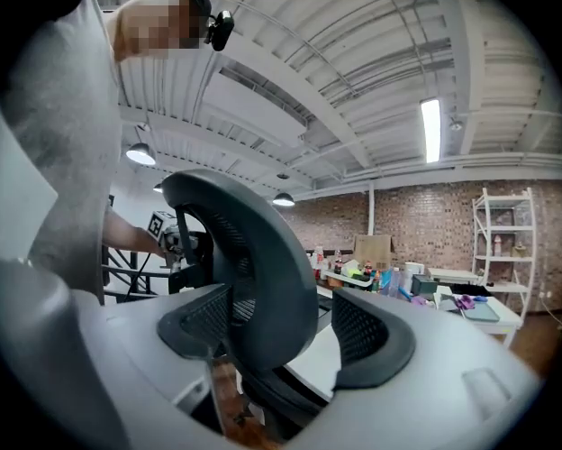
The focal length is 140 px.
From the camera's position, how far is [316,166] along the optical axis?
3320mm

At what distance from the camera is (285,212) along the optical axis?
200.04 inches

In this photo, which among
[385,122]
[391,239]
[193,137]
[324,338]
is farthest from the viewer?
[193,137]

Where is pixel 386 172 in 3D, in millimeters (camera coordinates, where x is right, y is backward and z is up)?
(2177, -2281, 1066)

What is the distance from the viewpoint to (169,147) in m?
2.700

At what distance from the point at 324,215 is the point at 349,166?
148.0cm

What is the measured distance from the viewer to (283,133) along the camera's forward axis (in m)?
1.863

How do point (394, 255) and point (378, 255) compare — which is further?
point (394, 255)

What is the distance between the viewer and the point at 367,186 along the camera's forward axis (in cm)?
281.7

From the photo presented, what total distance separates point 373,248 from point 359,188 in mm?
2494

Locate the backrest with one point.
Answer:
(262, 266)

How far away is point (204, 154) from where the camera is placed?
316.1 centimetres

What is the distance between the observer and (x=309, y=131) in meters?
2.102

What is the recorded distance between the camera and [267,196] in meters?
5.513

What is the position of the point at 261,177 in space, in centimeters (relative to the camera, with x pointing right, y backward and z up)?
(-65.2, -440.7, 160.9)

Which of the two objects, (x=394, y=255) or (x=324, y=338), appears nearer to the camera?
(x=324, y=338)

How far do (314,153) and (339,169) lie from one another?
0.953 m

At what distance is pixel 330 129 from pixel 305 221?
2.918 meters
